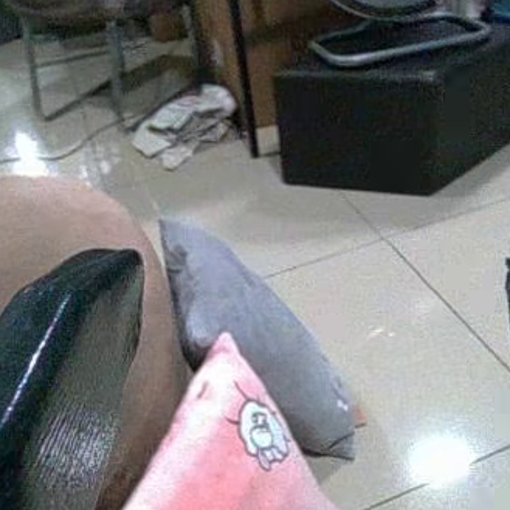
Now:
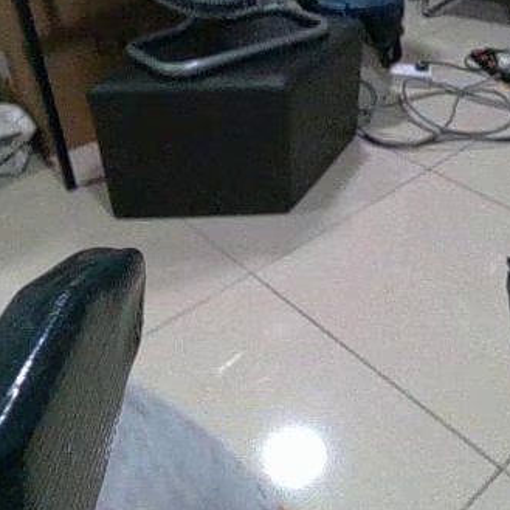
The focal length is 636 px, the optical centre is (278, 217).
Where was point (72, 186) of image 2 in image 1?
[255, 155]
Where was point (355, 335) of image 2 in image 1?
[462, 302]
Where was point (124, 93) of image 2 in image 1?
[300, 78]
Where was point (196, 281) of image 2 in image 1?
[337, 239]
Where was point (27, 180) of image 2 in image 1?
[223, 147]
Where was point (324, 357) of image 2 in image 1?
[429, 314]
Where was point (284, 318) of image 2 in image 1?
[403, 279]
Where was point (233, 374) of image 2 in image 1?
[348, 313]
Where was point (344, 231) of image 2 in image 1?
[479, 218]
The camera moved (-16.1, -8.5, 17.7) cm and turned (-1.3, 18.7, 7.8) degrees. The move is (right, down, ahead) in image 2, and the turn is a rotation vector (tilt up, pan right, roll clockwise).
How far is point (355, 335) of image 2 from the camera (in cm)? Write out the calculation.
Same point in image 1: (462, 302)
Lens distortion: small
Without the rotation = (462, 302) rotated by (1.3, -18.7, -7.8) degrees = (258, 273)
Parallax in x = 258 - 355 = -97 px
Pixels from centre = 258 - 278 = -20 px
Depth = (focal length * move right - pixels from centre * move ahead) / parallax = (636 * (-16.1) - (-20) * 17.7) / (-97) = (-10239.6 - (-354)) / (-97) = -9885.6 / (-97) = 101.9 cm
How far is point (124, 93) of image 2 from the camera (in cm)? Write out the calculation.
Same point in image 1: (300, 78)
Lens distortion: small
Without the rotation = (300, 78) rotated by (1.3, -18.7, -7.8) degrees = (65, 68)
Parallax in x = 65 - 124 = -59 px
Pixels from centre = 65 - 278 = -213 px
Depth = (focal length * move right - pixels from centre * move ahead) / parallax = (636 * (-16.1) - (-213) * 17.7) / (-59) = (-10239.6 - (-3770.1)) / (-59) = -6469.5 / (-59) = 109.7 cm
